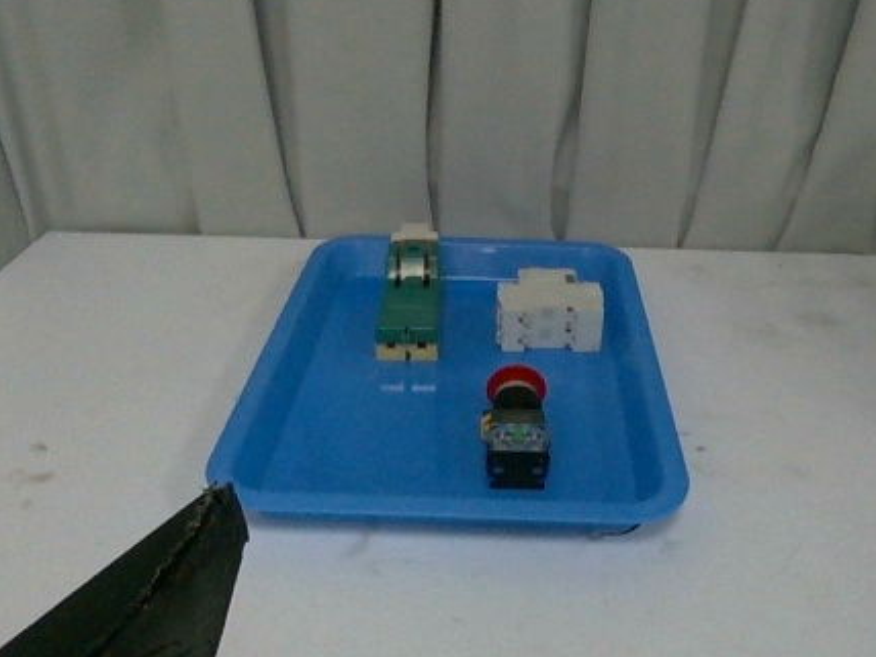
To shift a digital zoom from framing the green-and-beige block at column 412, row 303 to framing the white block at column 549, row 314, which horizontal direction must the view pan in the image, right or left?
right
Name the side of the white block at column 549, row 314 where the green-and-beige block at column 412, row 303 isn't, right or left.
right
Using the usual image convention with the origin at the top-left corner, which has a greater row index: the button at column 516, row 422 or the green-and-beige block at column 412, row 303?
the button
If the robot must leave behind whichever item appears nearer the bottom of the photo, which of the white block at column 549, row 314 or the button at column 516, row 422 does it take?
the white block
